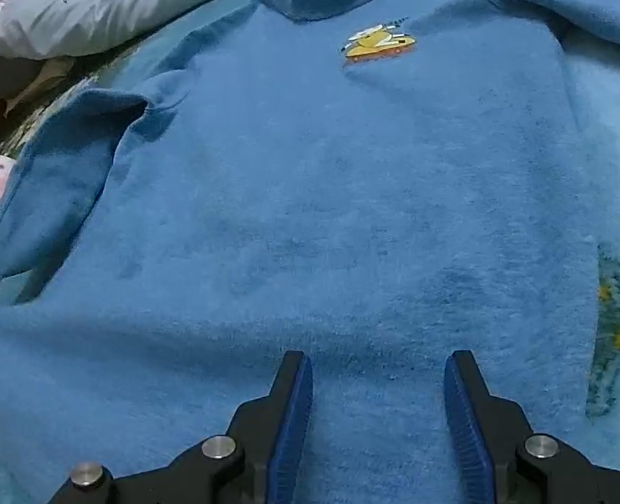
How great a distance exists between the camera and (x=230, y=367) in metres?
0.15

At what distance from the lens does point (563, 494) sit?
0.06m

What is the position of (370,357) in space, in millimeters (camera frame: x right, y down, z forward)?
(18, 32, 130)

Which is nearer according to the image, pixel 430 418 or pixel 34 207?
pixel 430 418

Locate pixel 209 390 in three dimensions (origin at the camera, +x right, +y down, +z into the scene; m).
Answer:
(-0.037, 0.049, 0.152)

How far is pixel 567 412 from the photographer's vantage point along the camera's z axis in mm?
94

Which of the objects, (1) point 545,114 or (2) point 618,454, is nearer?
(2) point 618,454

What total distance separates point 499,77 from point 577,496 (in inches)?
6.86

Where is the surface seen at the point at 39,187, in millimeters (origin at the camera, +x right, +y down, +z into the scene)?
(-193, -44, 270)

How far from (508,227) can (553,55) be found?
0.325 feet

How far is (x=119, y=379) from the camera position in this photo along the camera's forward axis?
0.17m

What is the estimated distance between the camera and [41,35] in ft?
1.94

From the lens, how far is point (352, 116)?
21.1 centimetres

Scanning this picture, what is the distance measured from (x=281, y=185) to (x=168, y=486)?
5.96 inches

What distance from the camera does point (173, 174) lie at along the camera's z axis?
0.26 meters

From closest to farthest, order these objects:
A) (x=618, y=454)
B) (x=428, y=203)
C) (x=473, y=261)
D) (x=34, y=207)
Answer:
(x=618, y=454) → (x=473, y=261) → (x=428, y=203) → (x=34, y=207)

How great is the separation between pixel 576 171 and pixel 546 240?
0.03 metres

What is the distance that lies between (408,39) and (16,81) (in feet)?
2.81

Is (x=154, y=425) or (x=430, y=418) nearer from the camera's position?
(x=430, y=418)

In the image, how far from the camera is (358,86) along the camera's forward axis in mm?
225

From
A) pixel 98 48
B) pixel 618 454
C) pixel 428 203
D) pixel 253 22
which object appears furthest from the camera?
pixel 98 48

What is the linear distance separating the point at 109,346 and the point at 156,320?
30 millimetres

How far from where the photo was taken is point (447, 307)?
12.7 cm
